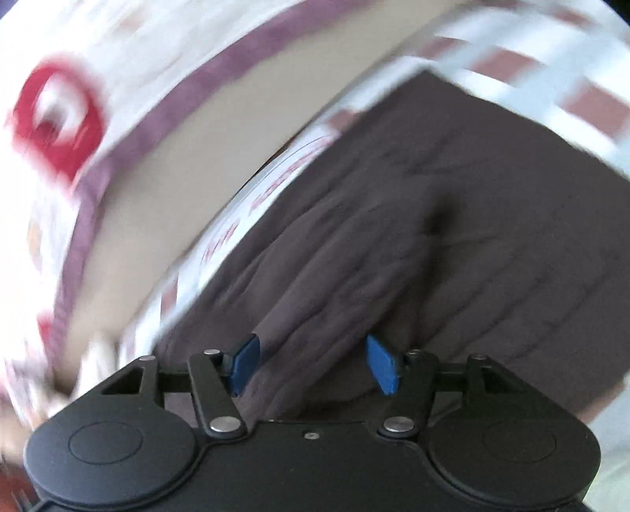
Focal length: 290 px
Q1. Looking at this photo, what's the depth of pixel (253, 54), in millimetres?
A1. 330

Q2. Which of pixel (331, 116) or pixel (377, 117) is the shorter distance from the camera?
A2. pixel (377, 117)

Q3. Give me the depth of pixel (461, 156). Give it in millimetres.
A3. 216

Q4. Is pixel (428, 86) out past 700 mm from the camera? Answer yes or no.
A4. no

